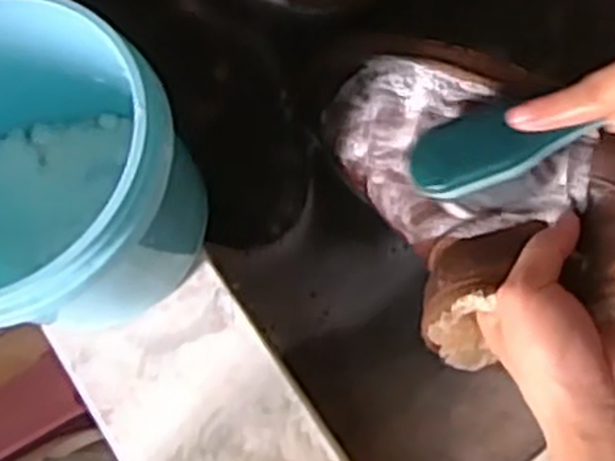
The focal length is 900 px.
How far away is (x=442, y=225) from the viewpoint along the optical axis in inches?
17.10

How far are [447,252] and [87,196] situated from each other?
171 mm

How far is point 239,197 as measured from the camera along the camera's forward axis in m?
0.501

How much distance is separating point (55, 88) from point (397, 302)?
0.204m

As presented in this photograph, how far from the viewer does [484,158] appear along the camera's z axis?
0.403 m

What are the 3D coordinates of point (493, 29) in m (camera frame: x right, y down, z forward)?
(0.114, -0.124, 0.540)

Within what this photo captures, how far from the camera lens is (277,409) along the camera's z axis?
0.427m

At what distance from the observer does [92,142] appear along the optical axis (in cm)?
46.5

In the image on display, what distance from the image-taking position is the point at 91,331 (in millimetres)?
454

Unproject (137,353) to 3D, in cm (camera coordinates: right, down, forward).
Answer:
(-7.4, 5.5, 44.6)

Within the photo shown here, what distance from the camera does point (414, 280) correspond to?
503 mm

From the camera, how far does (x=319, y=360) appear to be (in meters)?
0.497

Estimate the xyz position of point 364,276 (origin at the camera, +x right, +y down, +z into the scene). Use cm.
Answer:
(3.3, 2.5, 50.9)

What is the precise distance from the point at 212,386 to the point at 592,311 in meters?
0.175

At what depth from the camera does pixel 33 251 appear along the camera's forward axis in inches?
17.01
